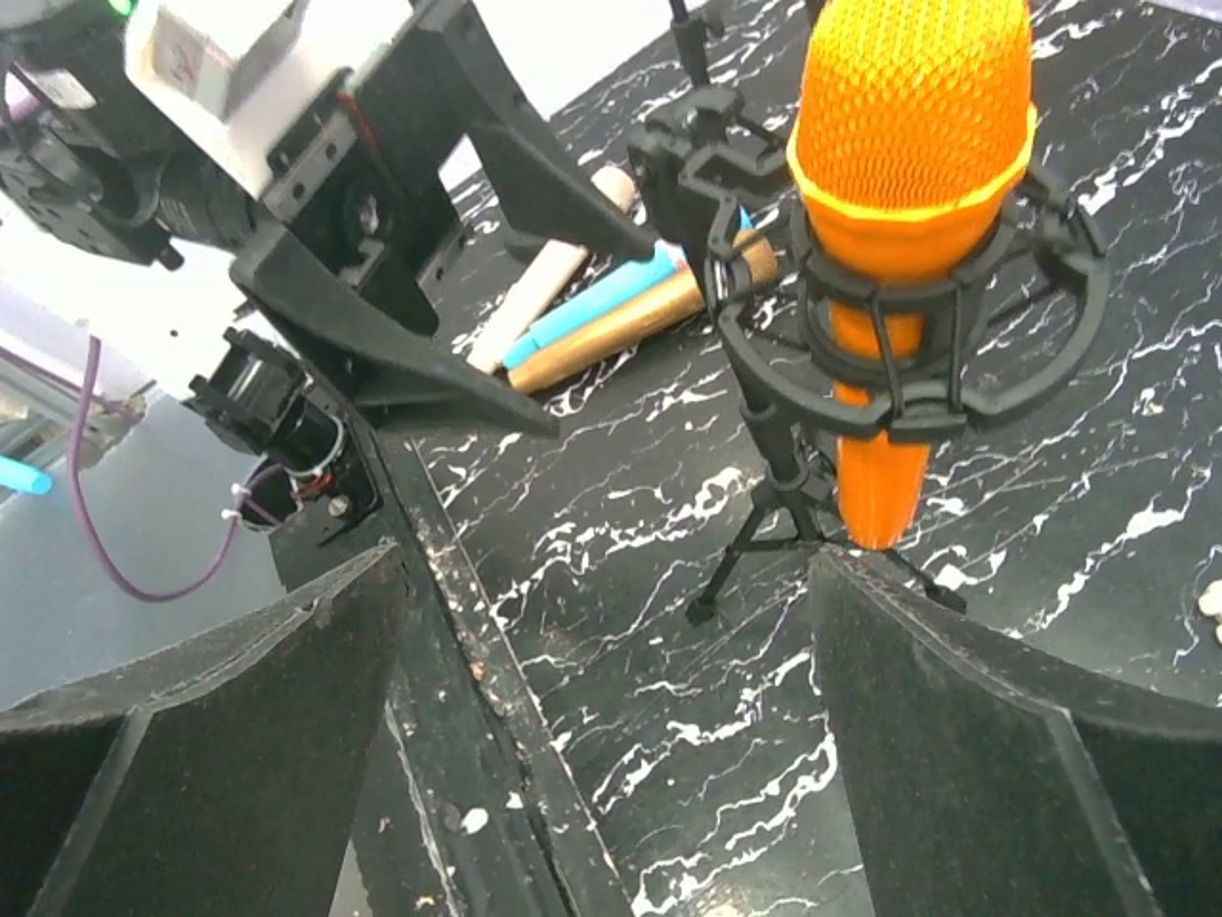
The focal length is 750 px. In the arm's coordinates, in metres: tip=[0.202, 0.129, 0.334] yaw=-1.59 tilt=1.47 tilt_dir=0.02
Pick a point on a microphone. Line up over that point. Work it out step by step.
Microphone: pixel (913, 128)
Spot straight below the gripper: (828, 817)
Offset right in the picture ≈ 0.073 m
Offset up in the picture ≈ 0.060 m
Picture right, in the arm's axes = (cos(yaw), sin(yaw)) = (cos(-1.59), sin(-1.59)) = (-0.019, -1.000)
Picture up, in the arm's axes = (-sin(yaw), cos(yaw)) = (1.000, -0.019)
Move = offset right × picture right + offset up × picture up = 0.073 × (-0.019, -1.000) + 0.060 × (1.000, -0.019) = (0.059, -0.074) m
Target = tip + move = (0.202, 0.129) + (0.059, -0.074) = (0.261, 0.055) m
Length of the move = √(0.059² + (-0.074)²) = 0.095 m
Lined up to begin with (within 0.02 m)? 0.095 ≥ 0.02, so no
